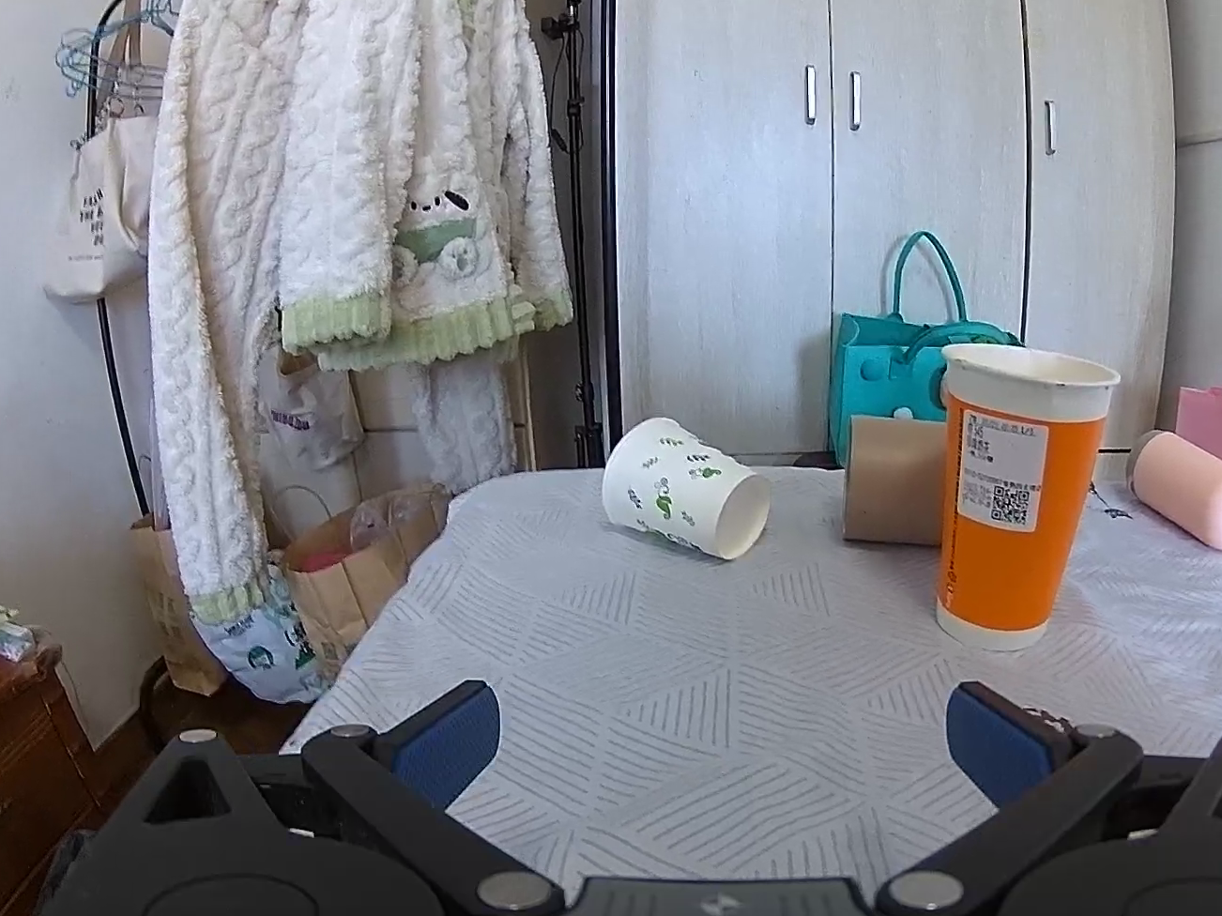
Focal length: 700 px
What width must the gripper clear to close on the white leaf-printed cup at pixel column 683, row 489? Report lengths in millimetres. It measures about 60 millimetres.
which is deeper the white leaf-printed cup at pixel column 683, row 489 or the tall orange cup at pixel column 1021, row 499 The white leaf-printed cup lies farther out.
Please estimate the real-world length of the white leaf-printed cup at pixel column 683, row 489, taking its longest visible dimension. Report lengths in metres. 0.101 metres, roughly.
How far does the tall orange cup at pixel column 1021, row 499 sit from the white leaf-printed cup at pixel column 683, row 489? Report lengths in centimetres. Roughly 18.7 centimetres in a straight line.
